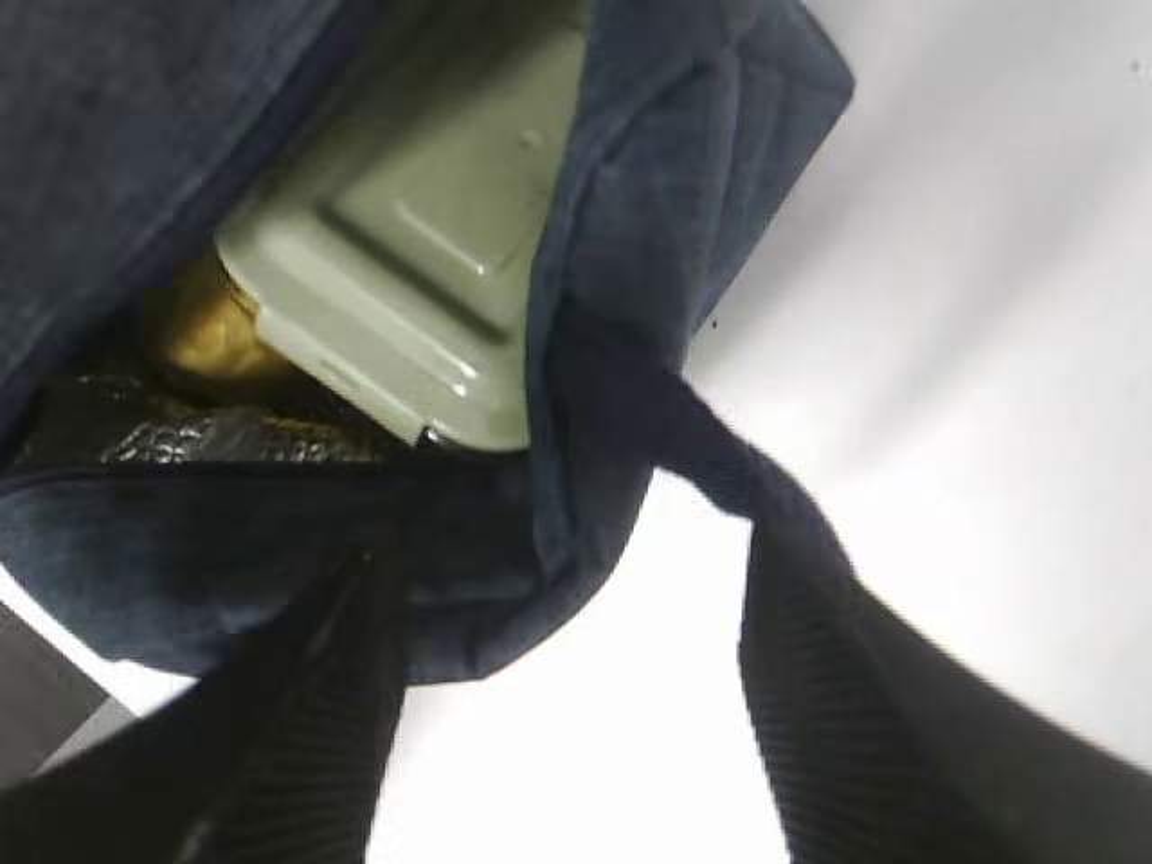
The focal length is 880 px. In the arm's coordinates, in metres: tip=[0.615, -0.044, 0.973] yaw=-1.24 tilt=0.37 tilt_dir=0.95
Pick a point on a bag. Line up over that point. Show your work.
Bag: pixel (146, 108)
Going straight down, the gripper lands at: (679, 408)
Gap right in the image: about -0.062 m
Gap up in the image: about 0.066 m
Image right, in the arm's axes = (cos(yaw), sin(yaw)) = (cos(-1.24), sin(-1.24)) = (0.325, -0.946)
Image up, in the arm's axes = (-sin(yaw), cos(yaw)) = (0.946, 0.325)
Move = gap right * image right + gap up * image up = -0.062 * (0.325, -0.946) + 0.066 * (0.946, 0.325) = (0.042, 0.080) m
Goal = tip + move = (0.615, -0.044) + (0.042, 0.080) = (0.657, 0.036) m
Distance to move = sqrt(0.042^2 + 0.080^2) = 0.090 m
Lined up already (within 0.02 m)? 0.090 >= 0.02, so no
